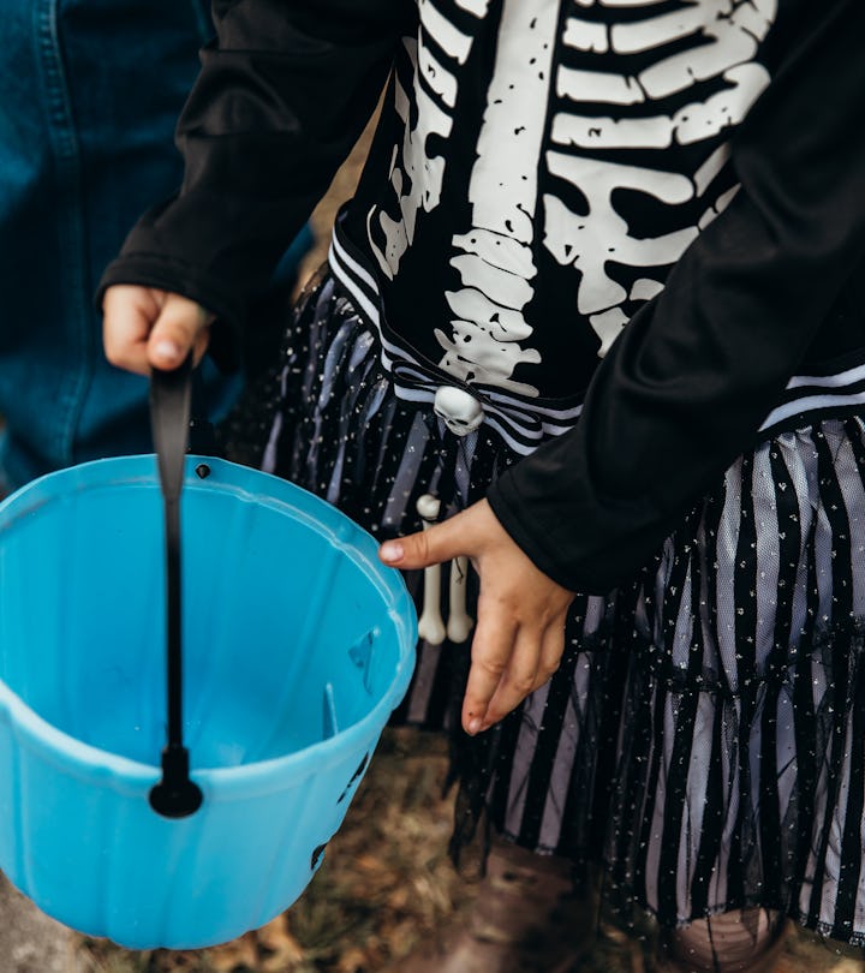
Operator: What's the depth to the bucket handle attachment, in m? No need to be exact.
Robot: 0.77 m
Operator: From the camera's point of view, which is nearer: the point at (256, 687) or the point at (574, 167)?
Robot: The point at (574, 167)
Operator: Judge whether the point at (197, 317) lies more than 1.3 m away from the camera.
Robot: No
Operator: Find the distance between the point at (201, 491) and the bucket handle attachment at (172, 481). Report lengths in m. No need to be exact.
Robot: 0.18 m
